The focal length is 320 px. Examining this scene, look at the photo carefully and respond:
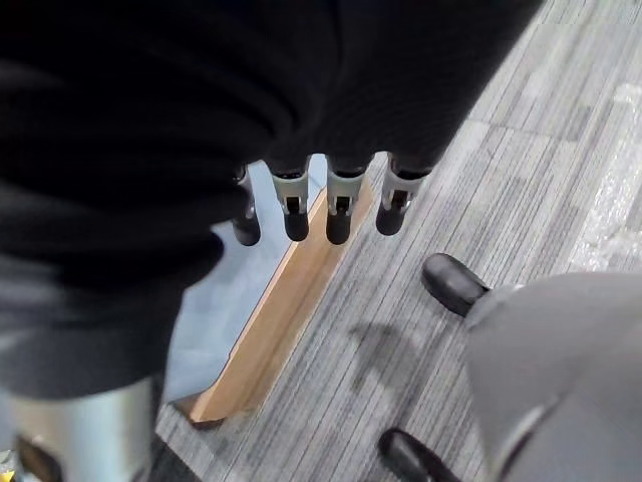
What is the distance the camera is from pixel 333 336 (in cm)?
65.6

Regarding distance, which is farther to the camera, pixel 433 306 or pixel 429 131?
pixel 433 306

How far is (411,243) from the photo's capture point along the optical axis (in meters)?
0.649

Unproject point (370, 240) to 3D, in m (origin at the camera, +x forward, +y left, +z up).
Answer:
(0.682, -0.138, 0.035)

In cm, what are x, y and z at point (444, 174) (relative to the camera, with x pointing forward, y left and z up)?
(66.4, -28.9, 17.2)

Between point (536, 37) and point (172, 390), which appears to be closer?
point (172, 390)

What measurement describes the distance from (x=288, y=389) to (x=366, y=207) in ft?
1.391

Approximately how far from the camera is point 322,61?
0.058 meters

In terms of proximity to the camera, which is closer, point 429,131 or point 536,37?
point 429,131

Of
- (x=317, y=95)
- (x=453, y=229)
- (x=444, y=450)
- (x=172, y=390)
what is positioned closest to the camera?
(x=317, y=95)

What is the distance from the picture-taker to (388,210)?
18.2cm

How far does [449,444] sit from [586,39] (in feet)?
2.750

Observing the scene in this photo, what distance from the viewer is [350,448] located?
0.597m

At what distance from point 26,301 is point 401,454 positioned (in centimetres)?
61.2

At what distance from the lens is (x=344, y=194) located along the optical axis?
6.58 inches

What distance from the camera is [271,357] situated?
24.55 inches

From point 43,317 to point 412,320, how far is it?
620 mm

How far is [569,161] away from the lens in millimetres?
591

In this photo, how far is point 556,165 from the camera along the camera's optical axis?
598mm

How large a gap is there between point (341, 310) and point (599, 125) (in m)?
0.600

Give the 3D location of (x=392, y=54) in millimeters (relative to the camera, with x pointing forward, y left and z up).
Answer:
(60, -16, 38)

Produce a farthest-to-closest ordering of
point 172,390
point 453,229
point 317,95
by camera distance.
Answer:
point 453,229 → point 172,390 → point 317,95

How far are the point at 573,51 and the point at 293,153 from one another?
0.866 meters
